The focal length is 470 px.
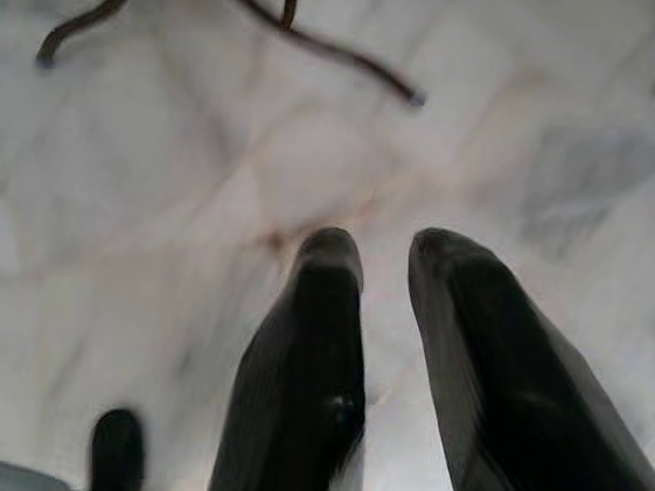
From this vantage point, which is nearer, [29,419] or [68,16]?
[29,419]

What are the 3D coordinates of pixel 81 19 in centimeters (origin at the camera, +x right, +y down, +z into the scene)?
(-37.5, -34.4, 69.0)

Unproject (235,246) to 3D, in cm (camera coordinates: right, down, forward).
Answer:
(-13.9, 0.1, 70.0)

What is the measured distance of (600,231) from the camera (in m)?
0.729

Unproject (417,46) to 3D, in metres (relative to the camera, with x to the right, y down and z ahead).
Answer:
(0.154, -0.345, 0.801)

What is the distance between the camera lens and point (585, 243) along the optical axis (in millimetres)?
717

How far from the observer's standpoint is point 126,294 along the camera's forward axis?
689 millimetres

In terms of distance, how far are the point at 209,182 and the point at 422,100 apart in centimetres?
37.6

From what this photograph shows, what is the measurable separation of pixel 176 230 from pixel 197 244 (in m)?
0.044

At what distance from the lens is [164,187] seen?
75.0 cm

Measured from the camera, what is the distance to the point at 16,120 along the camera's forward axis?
792 millimetres

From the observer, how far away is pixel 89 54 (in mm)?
812

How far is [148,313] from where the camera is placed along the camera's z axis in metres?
0.678

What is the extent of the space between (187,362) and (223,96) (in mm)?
438

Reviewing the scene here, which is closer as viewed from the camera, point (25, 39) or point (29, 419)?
point (29, 419)

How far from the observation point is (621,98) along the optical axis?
79.2 centimetres

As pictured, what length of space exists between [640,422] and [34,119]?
102.8 centimetres

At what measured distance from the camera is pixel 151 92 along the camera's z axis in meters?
0.795

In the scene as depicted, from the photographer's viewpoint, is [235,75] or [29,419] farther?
[235,75]

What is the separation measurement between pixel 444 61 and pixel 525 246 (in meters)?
0.344

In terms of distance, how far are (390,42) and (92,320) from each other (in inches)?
25.89
